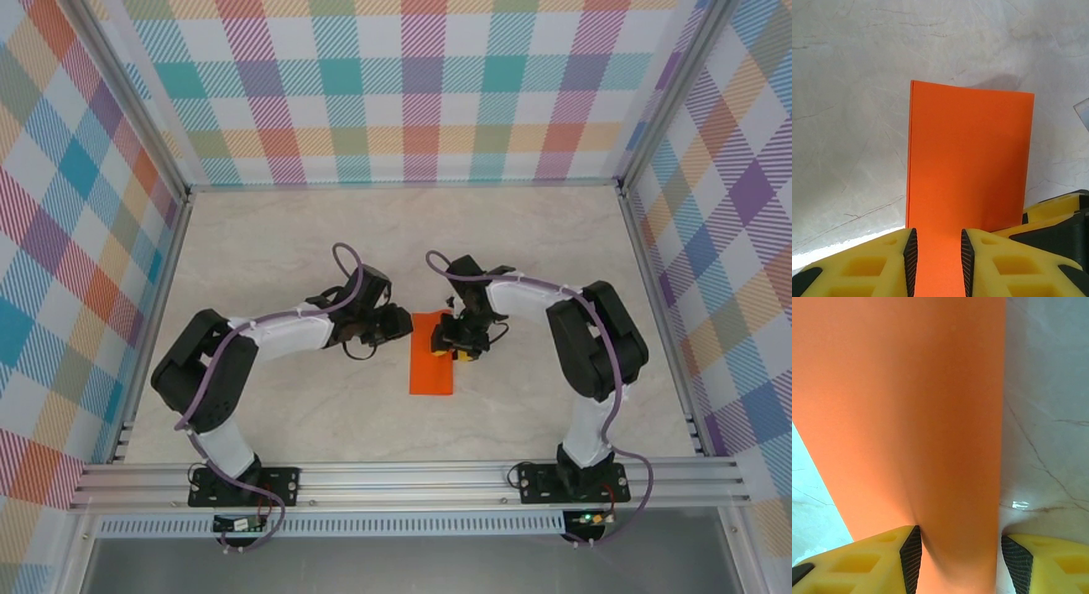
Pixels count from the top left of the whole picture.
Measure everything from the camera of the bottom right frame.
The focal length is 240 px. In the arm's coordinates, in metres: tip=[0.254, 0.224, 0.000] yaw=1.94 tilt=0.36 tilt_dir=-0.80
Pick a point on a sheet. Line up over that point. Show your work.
Sheet: at (892, 408)
Going straight down, the gripper lands at: (967, 537)
Error right in the image ≈ -0.019 m
Error up in the image ≈ 0.053 m
Image right, in the arm's axes = (cos(yaw), sin(yaw)) = (cos(1.94), sin(1.94)) = (-0.361, 0.933)
Image up, in the arm's axes = (-sin(yaw), cos(yaw)) = (-0.933, -0.361)
Move = error right · image right + error up · image up = -0.019 · (-0.361, 0.933) + 0.053 · (-0.933, -0.361) = (-0.043, -0.037) m
Target = tip + move = (0.254, 0.224) + (-0.043, -0.037) = (0.211, 0.187) m
Distance to move = √((-0.043)² + (-0.037)²) = 0.057 m
Lined up to begin with (within 0.02 m)? 0.057 ≥ 0.02, so no
